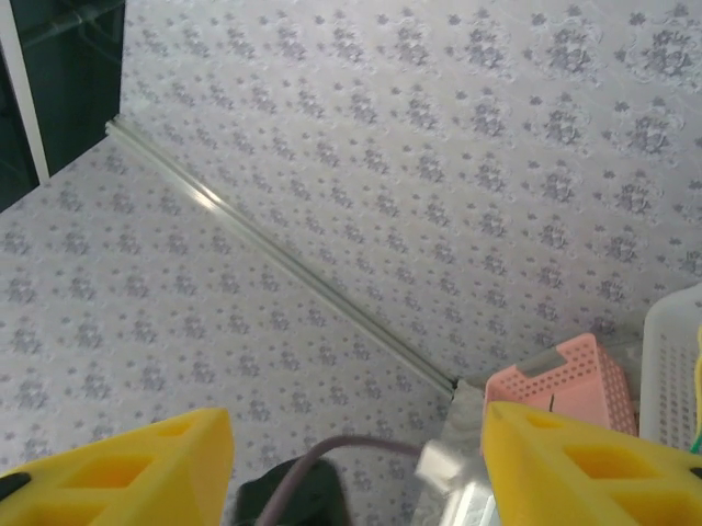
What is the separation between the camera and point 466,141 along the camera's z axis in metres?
0.567

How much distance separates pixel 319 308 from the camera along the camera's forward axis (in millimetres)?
965

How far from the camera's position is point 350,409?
91.3 centimetres

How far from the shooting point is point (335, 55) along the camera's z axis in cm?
56.3

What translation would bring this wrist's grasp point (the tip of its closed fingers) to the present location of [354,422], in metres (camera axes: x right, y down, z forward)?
(0.004, 0.302, 0.813)

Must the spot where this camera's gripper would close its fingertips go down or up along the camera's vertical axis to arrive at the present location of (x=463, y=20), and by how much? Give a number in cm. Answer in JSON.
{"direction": "up", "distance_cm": 30.1}

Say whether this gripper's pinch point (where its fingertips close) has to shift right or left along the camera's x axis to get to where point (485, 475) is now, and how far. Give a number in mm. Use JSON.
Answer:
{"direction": "right", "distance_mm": 71}

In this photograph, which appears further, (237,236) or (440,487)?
(237,236)

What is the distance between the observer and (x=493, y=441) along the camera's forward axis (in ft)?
0.291

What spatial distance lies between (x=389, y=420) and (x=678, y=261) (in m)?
0.630

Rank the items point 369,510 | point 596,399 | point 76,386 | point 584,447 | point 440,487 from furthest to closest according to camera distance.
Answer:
point 369,510 → point 76,386 → point 596,399 → point 440,487 → point 584,447

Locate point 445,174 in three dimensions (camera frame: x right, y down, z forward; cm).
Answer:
(13.6, -12.9, 62.2)

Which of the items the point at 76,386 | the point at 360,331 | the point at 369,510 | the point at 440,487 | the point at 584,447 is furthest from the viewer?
the point at 360,331

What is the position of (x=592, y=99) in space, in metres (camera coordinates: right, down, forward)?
(0.262, -0.180, 0.463)

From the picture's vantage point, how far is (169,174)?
0.891m

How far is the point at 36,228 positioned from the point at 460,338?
83.4cm

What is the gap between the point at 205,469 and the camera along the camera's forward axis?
0.080 metres

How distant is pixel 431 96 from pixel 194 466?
1.795 ft

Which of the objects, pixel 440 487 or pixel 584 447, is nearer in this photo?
pixel 584 447

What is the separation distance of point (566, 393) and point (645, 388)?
23.6 cm

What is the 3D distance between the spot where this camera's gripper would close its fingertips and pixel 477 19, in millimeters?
489

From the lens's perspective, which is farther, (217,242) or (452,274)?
(217,242)

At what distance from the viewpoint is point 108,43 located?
292.3cm

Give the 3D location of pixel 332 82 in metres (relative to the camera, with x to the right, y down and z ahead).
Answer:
(-0.027, -0.252, 0.595)

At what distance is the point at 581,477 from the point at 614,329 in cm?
74.6

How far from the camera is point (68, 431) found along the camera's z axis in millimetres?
672

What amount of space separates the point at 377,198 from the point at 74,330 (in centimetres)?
56.4
